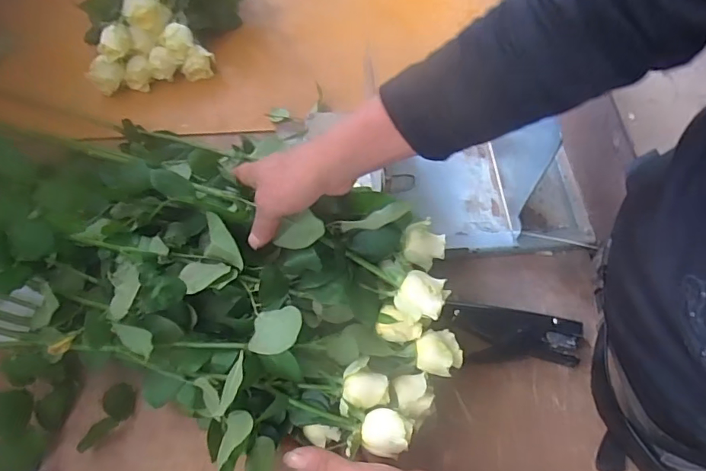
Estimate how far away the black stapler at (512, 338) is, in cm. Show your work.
Opposite edges: (442, 324), (585, 339)
Physical size ≈ 16.3 cm
Size in the image = √((585 − 442)² + (339 − 324)²) = 144 px
Focal length ≈ 490 px
Distance from the camera = focal length × physical size / size in the image = 490 × 16.3 / 144 = 55.5 cm
